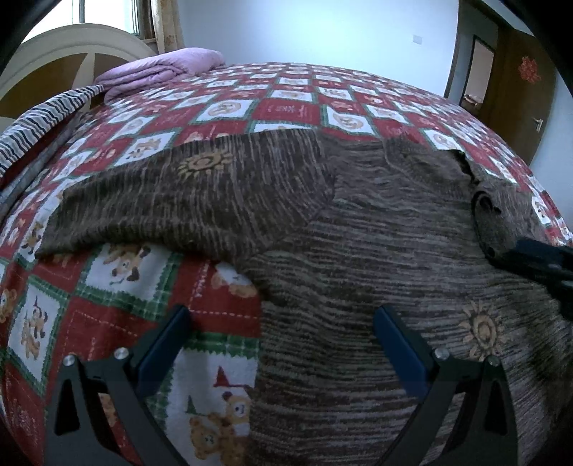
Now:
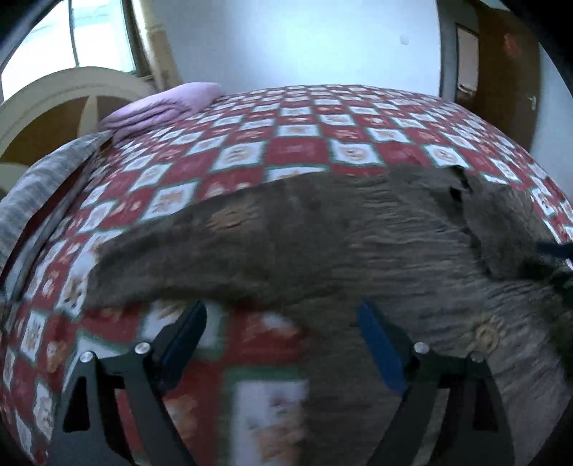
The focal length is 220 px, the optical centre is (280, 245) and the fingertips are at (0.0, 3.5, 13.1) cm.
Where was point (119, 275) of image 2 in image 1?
[77, 219]
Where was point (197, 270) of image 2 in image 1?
[155, 212]
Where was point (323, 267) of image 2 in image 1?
[298, 219]
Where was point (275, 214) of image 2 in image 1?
[250, 161]
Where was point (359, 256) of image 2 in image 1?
[343, 213]
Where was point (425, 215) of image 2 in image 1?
[421, 187]
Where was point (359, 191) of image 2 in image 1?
[349, 154]
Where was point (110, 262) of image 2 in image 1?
[71, 205]
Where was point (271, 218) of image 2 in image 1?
[246, 164]
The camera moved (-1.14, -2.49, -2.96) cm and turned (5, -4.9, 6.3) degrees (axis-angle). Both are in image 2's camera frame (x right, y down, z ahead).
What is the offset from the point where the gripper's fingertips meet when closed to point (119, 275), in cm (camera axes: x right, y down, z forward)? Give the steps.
Match in image 1: (77, 219)
Lens distortion: too large to triangulate
Depth ≈ 19.2 cm
Right of the camera ≈ -17.5 cm
Down from the camera ≈ 3.3 cm
From the fingertips = (right, down, depth) − fingertips = (-17.5, 3.3, 19.2) − (0.0, 3.5, 13.1) = (-17.5, -0.2, 6.1) cm
Would the fingertips close on that exact spot? no
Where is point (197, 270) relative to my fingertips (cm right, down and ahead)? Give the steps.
Match in image 1: (155, 212)
Lens distortion: too large to triangulate
Depth ≈ 18.9 cm
Right of the camera ≈ -7.5 cm
Down from the camera ≈ 2.3 cm
From the fingertips = (right, down, depth) − fingertips = (-7.5, 2.3, 18.9) − (0.0, 3.5, 13.1) = (-7.5, -1.2, 5.8) cm
Would the fingertips close on that exact spot? no
